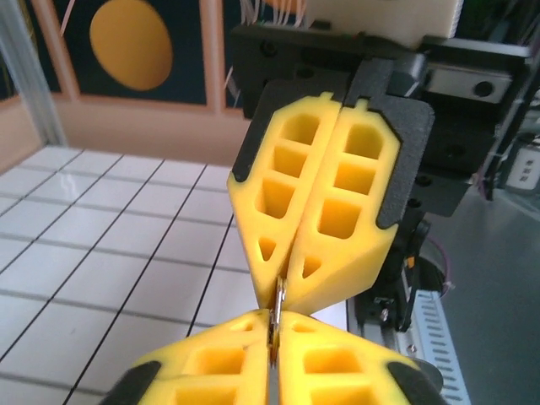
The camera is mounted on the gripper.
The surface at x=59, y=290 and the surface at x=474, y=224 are 27 inches apart.
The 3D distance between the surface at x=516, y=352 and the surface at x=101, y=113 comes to 35 inches.
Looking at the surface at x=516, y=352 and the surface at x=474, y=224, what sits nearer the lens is the surface at x=516, y=352.
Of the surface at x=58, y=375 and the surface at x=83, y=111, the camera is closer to the surface at x=58, y=375.
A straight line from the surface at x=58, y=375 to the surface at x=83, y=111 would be 25 inches long.
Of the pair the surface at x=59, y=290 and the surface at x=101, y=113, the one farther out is the surface at x=101, y=113.
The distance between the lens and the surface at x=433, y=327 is 17 inches.
